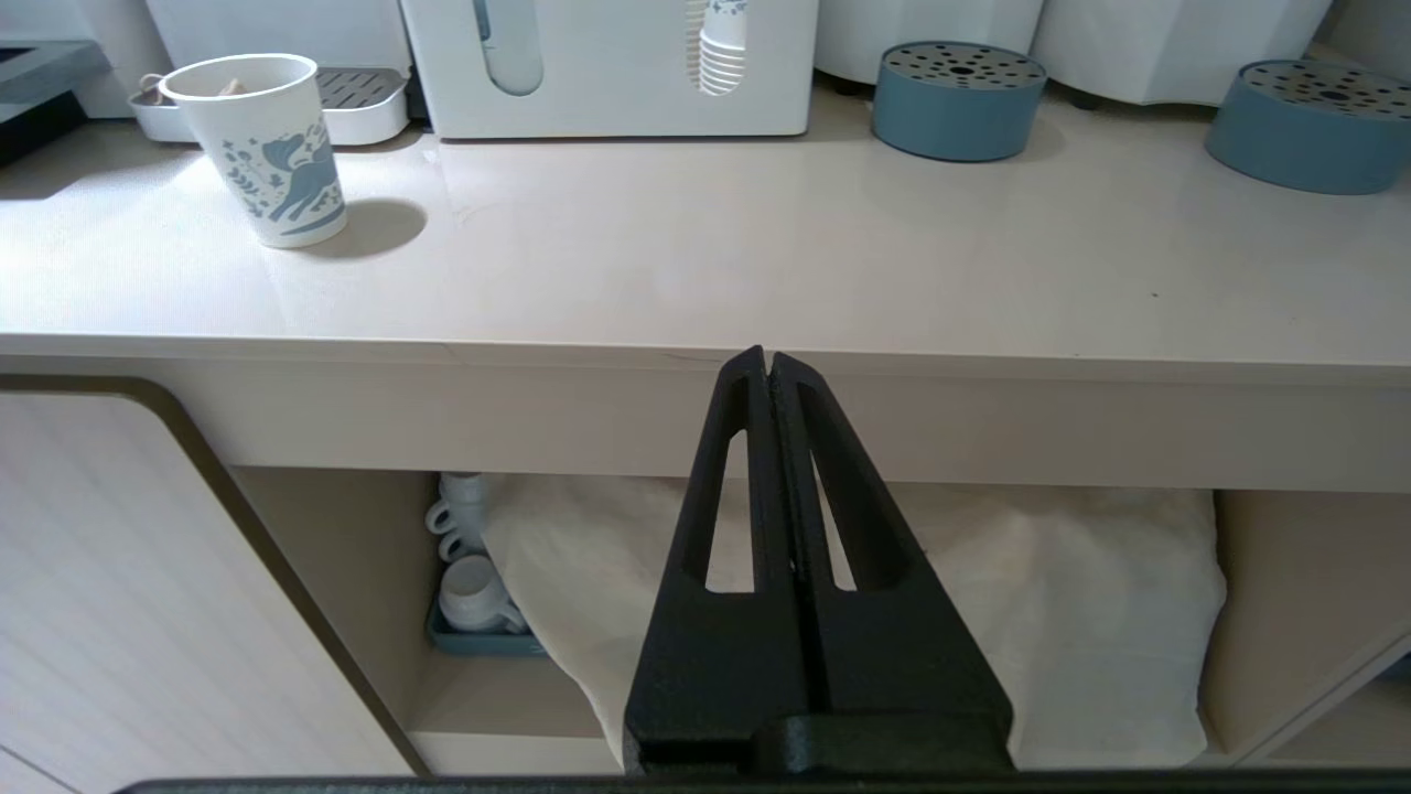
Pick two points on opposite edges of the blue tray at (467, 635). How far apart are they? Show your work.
Real size ≈ 10.8 cm
Endpoints: (427, 621), (527, 657)
Apparent size = √((527 − 427)² + (657 − 621)²) = 106 px
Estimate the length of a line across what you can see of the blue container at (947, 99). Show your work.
Real size ≈ 11.0 cm
Endpoints: (877, 90), (1035, 112)
Apparent size = √((1035 − 877)² + (112 − 90)²) = 160 px
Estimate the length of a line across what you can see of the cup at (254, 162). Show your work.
Real size ≈ 10.3 cm
Endpoints: (233, 56), (271, 246)
Apparent size = √((271 − 233)² + (246 − 56)²) = 194 px
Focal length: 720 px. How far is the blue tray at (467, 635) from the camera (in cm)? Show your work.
Distance = focal length × real size / apparent size = 720 × 10.8 / 106 = 73.4 cm
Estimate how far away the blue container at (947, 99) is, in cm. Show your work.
Distance = focal length × real size / apparent size = 720 × 11.0 / 160 = 49.5 cm
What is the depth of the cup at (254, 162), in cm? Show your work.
Distance = focal length × real size / apparent size = 720 × 10.3 / 194 = 38.2 cm
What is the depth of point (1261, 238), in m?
0.431
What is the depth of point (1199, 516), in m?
0.664
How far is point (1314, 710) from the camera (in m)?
0.605
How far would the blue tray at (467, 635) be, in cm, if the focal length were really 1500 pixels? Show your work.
Distance = focal length × real size / apparent size = 1500 × 10.8 / 106 = 152.8 cm
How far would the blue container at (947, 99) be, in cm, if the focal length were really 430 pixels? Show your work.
Distance = focal length × real size / apparent size = 430 × 11.0 / 160 = 29.6 cm
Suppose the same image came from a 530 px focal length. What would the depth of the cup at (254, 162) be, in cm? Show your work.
Distance = focal length × real size / apparent size = 530 × 10.3 / 194 = 28.1 cm
